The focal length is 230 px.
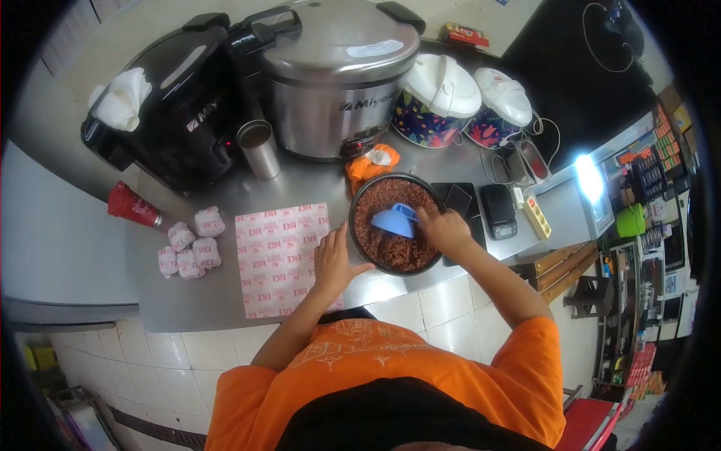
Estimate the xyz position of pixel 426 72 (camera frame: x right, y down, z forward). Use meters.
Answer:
(0.197, -0.410, 0.489)

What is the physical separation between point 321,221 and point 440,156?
0.456m

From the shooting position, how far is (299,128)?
536 mm

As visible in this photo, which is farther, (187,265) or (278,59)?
(187,265)

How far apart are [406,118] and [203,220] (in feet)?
2.015

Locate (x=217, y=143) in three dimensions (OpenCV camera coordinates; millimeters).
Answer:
(-316, -197, 454)

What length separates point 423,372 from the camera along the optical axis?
21.2 cm

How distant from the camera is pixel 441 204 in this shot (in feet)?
1.754

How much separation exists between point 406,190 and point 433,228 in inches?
6.38

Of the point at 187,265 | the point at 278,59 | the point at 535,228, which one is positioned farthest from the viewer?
the point at 535,228

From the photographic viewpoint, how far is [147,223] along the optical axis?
45.6cm

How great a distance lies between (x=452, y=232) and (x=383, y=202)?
0.206m

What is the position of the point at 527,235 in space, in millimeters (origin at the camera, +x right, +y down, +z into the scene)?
(635, 28, 664)

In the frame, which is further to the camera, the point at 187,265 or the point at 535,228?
the point at 535,228

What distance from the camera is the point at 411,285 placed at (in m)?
0.598

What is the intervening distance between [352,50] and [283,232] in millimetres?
445

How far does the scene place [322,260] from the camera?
428 mm

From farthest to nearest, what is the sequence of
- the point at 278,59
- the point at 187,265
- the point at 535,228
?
the point at 535,228
the point at 187,265
the point at 278,59

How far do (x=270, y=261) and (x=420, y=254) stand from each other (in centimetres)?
36.3

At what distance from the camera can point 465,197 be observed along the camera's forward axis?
650 millimetres

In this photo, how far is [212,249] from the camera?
502 mm

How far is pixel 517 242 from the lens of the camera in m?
0.655
